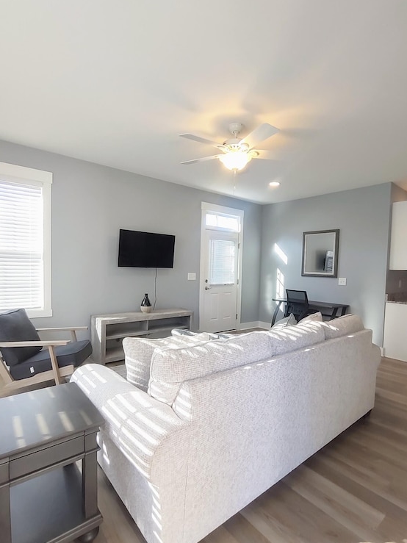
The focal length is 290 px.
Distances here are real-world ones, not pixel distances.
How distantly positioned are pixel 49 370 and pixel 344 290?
432 cm

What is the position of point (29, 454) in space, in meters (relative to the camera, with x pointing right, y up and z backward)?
(-0.68, -0.72, -1.10)

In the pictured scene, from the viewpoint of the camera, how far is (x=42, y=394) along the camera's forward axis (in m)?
1.55

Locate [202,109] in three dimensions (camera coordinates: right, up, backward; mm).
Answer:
(-8, 1314, -2420)

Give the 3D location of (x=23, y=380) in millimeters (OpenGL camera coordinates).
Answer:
(-1692, -1031, -2680)

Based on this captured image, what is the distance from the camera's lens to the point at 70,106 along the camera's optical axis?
8.08ft

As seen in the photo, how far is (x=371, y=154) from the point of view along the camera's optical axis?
3.25m

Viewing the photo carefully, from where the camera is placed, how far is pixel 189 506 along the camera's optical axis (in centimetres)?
117

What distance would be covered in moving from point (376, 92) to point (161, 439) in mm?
2607

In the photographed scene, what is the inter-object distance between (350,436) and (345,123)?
2.62 metres

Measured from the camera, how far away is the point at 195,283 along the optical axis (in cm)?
496

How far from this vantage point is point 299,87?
2085mm

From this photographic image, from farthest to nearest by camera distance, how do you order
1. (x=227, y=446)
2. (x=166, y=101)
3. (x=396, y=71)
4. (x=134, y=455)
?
1. (x=166, y=101)
2. (x=396, y=71)
3. (x=227, y=446)
4. (x=134, y=455)

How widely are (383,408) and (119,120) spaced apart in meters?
3.60

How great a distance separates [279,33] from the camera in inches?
64.7

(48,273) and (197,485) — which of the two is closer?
(197,485)

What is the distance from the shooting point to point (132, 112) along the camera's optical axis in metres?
2.50

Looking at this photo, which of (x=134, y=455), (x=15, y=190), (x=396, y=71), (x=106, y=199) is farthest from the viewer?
(x=106, y=199)

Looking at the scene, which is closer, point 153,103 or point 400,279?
point 153,103

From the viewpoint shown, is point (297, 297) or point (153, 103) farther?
point (297, 297)

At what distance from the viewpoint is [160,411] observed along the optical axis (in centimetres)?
121

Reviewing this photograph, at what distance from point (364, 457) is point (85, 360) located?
2.93 metres

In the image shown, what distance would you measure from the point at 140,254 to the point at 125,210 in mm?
652
